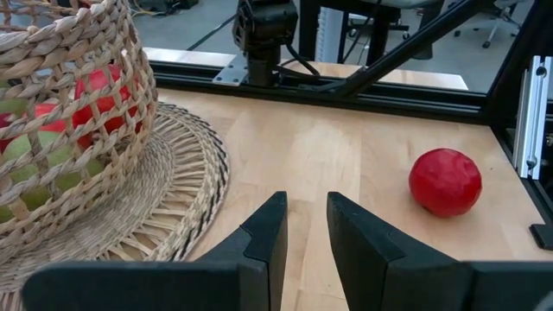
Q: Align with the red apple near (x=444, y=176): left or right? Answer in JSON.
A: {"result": "right"}
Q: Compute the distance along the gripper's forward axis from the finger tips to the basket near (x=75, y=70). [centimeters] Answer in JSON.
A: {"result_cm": 9.6}
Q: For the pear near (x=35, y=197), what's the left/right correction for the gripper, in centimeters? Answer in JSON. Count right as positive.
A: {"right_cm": -18.2}
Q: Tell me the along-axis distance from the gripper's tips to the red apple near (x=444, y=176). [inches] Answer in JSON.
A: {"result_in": 5.7}
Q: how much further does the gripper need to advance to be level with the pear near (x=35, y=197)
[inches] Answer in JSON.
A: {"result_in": 3.0}
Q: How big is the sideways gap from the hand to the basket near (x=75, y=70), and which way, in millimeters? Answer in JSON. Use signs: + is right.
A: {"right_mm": -146}
